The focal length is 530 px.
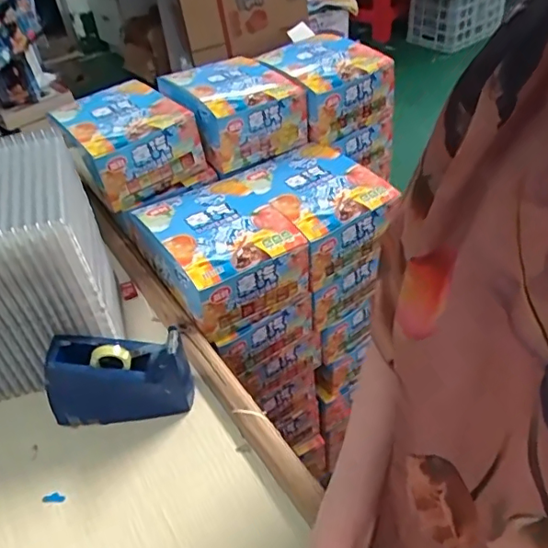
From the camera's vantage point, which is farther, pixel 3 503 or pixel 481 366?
pixel 3 503

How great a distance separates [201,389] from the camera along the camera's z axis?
565mm

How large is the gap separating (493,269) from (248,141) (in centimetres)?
57.3

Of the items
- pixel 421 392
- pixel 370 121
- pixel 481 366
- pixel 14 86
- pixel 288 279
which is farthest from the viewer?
pixel 14 86

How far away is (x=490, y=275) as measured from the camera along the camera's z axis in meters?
0.234

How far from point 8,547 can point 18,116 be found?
5.576ft

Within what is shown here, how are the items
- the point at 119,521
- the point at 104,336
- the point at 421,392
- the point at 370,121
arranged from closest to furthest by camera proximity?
the point at 421,392 → the point at 119,521 → the point at 104,336 → the point at 370,121

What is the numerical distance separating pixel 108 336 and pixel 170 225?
0.175m

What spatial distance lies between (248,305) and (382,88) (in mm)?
421

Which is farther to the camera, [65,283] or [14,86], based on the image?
[14,86]

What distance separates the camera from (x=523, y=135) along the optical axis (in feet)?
0.716

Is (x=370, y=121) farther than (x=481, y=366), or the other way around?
(x=370, y=121)

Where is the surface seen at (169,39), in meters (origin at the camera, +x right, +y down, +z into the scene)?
(-0.444, -0.995, 2.253)

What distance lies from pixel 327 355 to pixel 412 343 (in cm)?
53.5

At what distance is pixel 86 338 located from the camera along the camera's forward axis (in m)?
0.522

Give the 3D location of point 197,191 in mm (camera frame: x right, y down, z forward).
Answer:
(-106, -114, 731)

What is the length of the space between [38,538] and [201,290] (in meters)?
0.278

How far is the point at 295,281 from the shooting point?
26.10 inches

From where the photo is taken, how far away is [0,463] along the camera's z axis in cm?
51.4

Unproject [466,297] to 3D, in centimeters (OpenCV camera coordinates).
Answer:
(9.0, 1.1, 24.8)

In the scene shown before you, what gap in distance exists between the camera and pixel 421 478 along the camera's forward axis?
0.965 ft

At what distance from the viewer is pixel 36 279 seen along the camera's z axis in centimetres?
47.5

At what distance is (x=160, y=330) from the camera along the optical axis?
638mm
